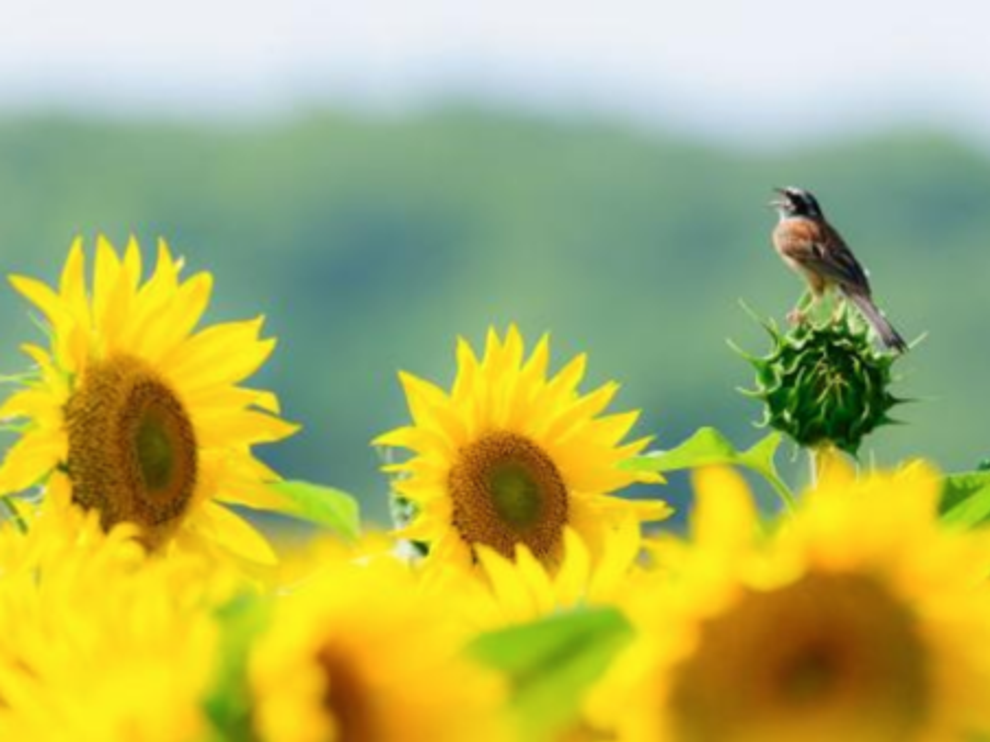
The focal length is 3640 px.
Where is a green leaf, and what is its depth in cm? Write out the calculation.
Location: (717, 456)
Edges: (623, 462), (774, 462)
Apparent size = 774 - 623 = 151 px
Physical size ≈ 10.7 cm
Depth = focal length · physical size / apparent size = 3640 · 10.7 / 151 = 257.9 cm
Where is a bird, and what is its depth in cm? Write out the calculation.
Location: (824, 259)
Edges: (776, 189), (896, 351)
Apparent size = √((896 - 776)² + (351 - 189)²) = 202 px
Physical size ≈ 17.6 cm
Depth = focal length · physical size / apparent size = 3640 · 17.6 / 202 = 317.1 cm
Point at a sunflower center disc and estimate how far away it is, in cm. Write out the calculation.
Location: (130, 447)
Edges: (108, 360), (156, 543)
Apparent size = √((156 - 108)² + (543 - 360)²) = 189 px
Physical size ≈ 13.8 cm
Depth = focal length · physical size / apparent size = 3640 · 13.8 / 189 = 265.8 cm
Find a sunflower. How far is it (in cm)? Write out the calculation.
Location: (515, 458)
Edges: (377, 438), (664, 506)
Apparent size = √((664 - 377)² + (506 - 438)²) = 295 px
Physical size ≈ 23.0 cm
Depth = focal length · physical size / apparent size = 3640 · 23.0 / 295 = 283.8 cm
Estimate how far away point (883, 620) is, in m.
1.612
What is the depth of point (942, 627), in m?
1.595
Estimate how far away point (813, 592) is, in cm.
161.5
